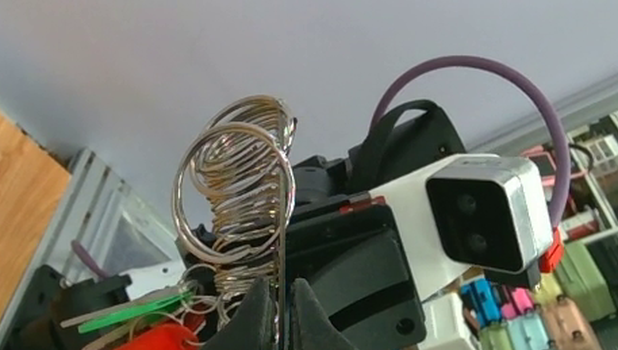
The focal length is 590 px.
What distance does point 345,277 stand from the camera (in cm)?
22.9

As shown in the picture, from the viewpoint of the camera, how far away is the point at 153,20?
27.48 inches

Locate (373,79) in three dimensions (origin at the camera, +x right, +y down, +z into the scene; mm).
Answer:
(82, -122, 755)

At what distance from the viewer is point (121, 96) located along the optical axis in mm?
765

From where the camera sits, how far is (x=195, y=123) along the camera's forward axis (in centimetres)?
79.4

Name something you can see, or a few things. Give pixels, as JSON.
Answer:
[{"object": "green key", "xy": [131, 310]}]

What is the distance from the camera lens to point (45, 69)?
0.737m

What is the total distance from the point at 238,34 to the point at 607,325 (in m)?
4.080

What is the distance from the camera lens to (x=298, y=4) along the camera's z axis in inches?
27.16

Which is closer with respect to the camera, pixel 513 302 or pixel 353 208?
pixel 353 208

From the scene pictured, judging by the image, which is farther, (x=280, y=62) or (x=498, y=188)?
(x=280, y=62)

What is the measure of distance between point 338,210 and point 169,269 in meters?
0.360

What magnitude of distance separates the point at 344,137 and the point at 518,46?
24.8 cm

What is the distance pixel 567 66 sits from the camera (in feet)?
2.460

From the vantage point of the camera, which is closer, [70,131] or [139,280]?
[139,280]

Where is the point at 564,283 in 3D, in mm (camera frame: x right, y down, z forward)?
(1627, 693, 3758)

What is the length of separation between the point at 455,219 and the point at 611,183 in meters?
4.572

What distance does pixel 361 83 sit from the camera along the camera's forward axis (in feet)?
2.488
